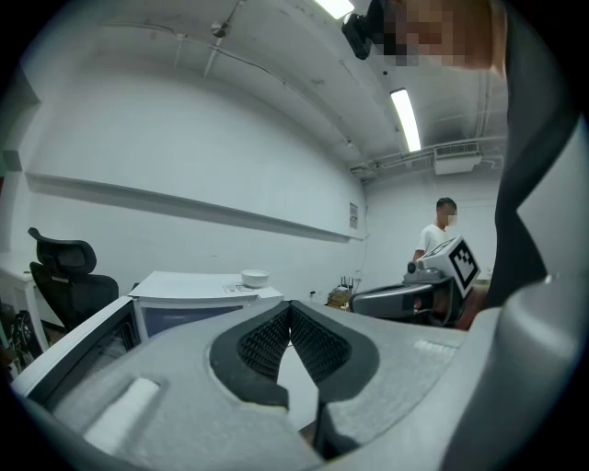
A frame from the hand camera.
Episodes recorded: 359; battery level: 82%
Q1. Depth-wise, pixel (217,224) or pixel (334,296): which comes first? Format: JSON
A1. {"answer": "pixel (217,224)"}

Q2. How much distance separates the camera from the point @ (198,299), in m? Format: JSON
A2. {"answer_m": 0.30}

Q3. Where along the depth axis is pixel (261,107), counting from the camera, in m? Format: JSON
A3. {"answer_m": 1.48}

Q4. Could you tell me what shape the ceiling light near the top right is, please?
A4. Long and rectangular

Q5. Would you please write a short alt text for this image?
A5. Fisheye view past a gripper's black fingers into a white-walled room.

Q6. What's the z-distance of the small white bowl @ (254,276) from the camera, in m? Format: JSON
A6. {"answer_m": 0.43}

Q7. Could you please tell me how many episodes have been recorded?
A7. 359 episodes

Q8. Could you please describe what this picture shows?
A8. A wide-angle view from a gripper shows its black textured fingers in front of a white room with an office chair, a white cabinet-like box with a bowl on top, and a person in a white shirt in the background.

